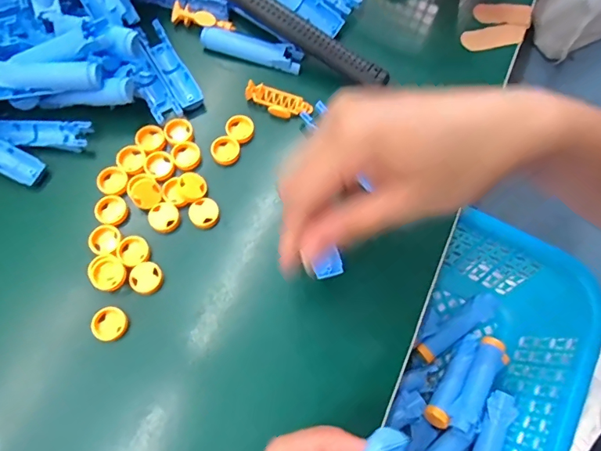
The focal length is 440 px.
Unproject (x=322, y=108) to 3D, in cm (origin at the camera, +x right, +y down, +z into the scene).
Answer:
(1.5, -8.4, 31.3)

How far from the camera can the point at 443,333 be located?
1.210ft

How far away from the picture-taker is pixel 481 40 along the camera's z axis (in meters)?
0.348

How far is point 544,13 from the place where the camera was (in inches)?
47.22

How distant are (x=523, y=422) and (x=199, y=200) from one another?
287 mm

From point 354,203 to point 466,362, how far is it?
23.5 cm

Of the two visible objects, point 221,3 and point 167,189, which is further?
point 221,3

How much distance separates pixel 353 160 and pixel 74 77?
0.676 ft

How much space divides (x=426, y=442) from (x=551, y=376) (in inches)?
4.19

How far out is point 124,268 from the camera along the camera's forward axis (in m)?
0.273

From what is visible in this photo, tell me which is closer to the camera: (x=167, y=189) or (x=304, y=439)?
(x=304, y=439)

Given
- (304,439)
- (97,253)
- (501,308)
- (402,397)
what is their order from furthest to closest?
1. (501,308)
2. (402,397)
3. (97,253)
4. (304,439)

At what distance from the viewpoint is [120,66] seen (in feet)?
0.972

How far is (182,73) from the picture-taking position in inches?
12.64

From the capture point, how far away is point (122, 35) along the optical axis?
0.281 meters

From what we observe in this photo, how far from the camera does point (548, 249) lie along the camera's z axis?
332 mm

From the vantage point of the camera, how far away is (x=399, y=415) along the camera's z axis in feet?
1.117

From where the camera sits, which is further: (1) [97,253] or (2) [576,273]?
(2) [576,273]

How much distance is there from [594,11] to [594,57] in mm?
120

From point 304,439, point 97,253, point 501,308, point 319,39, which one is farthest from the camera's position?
point 501,308

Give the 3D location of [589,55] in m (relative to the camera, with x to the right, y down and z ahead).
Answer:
(0.810, -0.477, 1.227)

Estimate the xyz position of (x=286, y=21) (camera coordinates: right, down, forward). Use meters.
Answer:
(-0.010, -0.144, 0.309)

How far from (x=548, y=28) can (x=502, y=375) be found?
3.902ft
